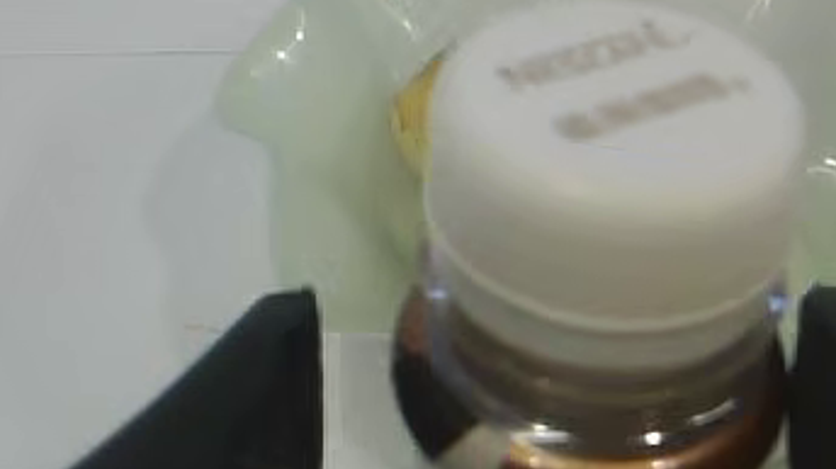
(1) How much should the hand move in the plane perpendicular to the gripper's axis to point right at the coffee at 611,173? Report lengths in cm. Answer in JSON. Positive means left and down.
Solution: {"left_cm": -0.4, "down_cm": -3.2}
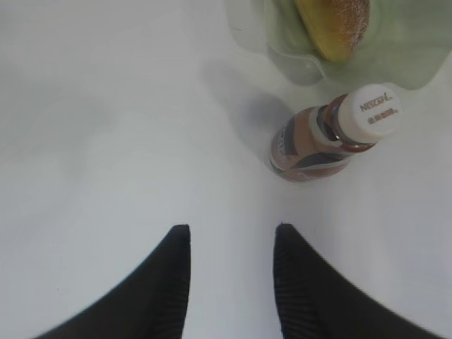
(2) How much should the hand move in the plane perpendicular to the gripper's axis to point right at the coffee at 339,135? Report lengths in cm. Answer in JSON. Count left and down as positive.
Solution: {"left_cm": -6.7, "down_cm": -0.9}
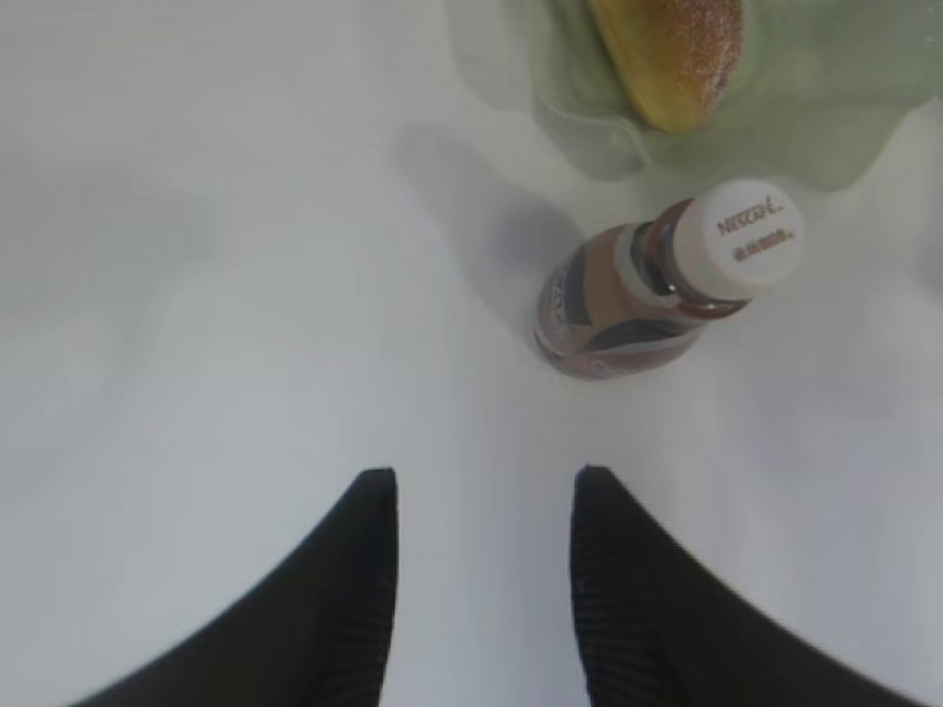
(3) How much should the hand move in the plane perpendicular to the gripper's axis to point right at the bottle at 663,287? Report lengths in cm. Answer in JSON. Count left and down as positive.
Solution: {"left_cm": -5.6, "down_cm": -0.4}
